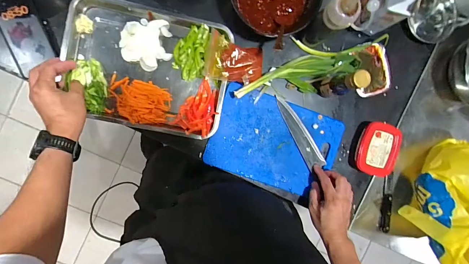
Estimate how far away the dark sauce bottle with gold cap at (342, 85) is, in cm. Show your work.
Opposite edges: (317, 91), (371, 76)
Real size ≈ 11.9 cm
Size in pixels = √((371 - 317)² + (91 - 76)²) = 56 px
Focal length ≈ 250 px
Distance from the camera = focal length × real size / size in pixels = 250 × 11.9 / 56 = 53.1 cm
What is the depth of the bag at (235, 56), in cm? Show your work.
Opposite edges: (205, 56), (263, 56)
Real size ≈ 12.6 cm
Size in pixels = 263 - 205 = 58 px
Distance from the camera = focal length × real size / size in pixels = 250 × 12.6 / 58 = 54.3 cm
